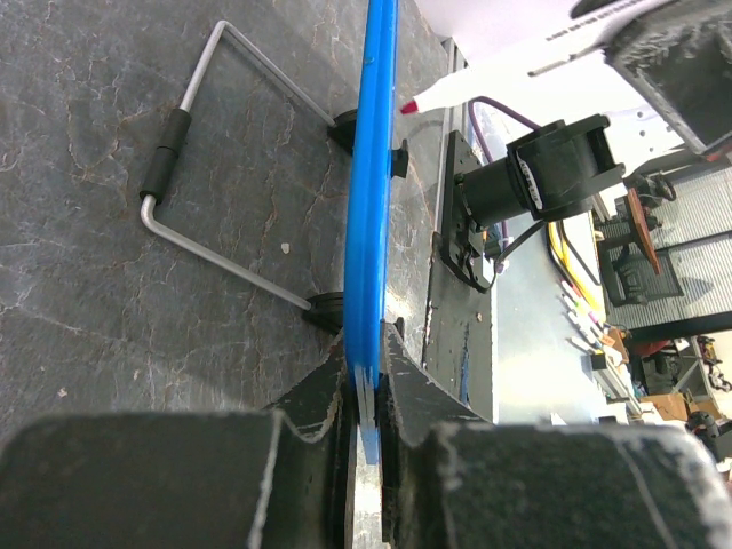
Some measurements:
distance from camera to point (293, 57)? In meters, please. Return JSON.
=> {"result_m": 0.326}
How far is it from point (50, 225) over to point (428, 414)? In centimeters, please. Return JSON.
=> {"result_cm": 16.3}
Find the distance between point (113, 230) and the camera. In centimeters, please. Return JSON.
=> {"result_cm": 18.7}
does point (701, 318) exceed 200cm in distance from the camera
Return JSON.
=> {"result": true}
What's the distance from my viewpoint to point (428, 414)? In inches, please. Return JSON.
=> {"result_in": 3.4}
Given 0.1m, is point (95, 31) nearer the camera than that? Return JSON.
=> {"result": false}
